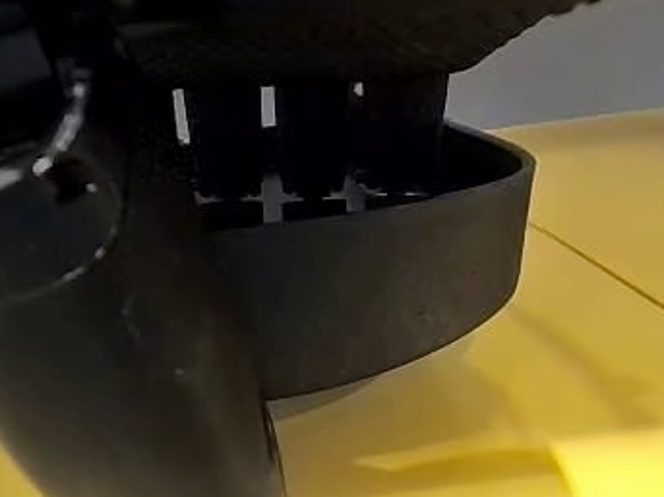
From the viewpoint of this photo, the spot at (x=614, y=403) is 0.158 meters away.
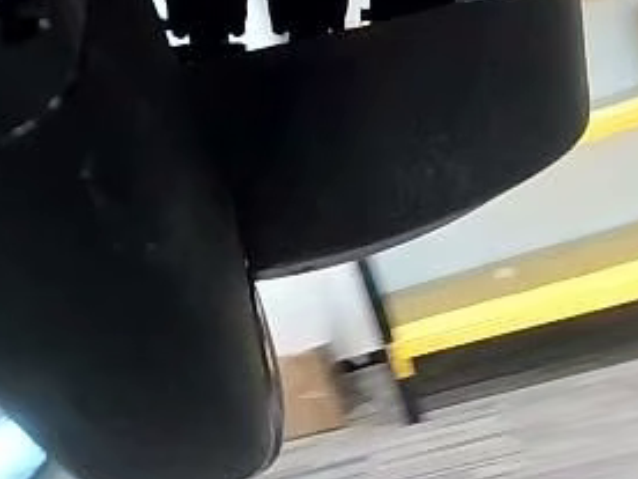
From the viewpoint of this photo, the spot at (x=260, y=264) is 0.080 meters away.
